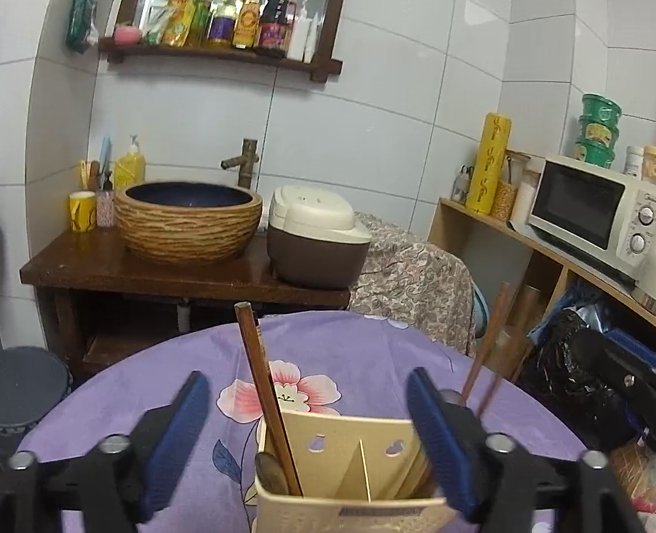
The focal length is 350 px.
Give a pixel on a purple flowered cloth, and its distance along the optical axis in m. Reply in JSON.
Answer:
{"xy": [124, 414], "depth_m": 0.332}

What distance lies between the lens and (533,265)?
1.045 meters

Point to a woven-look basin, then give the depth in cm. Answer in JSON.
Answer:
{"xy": [189, 223], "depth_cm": 68.7}

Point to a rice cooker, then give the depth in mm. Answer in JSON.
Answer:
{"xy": [316, 237], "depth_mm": 709}

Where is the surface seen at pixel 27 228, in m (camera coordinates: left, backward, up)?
(0.701, -0.596, 0.101)

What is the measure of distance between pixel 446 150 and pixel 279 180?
0.654m

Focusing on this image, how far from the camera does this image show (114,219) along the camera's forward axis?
34.72 inches

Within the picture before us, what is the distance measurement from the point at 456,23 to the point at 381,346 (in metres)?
1.249

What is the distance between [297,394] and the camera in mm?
446

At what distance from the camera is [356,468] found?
0.749ft

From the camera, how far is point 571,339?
665 millimetres

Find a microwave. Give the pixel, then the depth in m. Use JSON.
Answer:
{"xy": [599, 211], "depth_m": 0.732}

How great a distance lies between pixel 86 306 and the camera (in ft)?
2.531

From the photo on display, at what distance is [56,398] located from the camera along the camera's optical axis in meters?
0.566

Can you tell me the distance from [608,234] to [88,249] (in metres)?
1.342

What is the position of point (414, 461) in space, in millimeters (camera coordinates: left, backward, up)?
(-70, -240, -152)

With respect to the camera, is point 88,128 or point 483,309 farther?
point 483,309

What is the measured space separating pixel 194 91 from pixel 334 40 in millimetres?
476

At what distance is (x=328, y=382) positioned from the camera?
0.480 meters

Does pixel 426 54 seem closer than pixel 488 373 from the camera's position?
No

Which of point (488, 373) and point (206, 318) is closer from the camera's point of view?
point (488, 373)

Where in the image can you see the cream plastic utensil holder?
(348, 494)
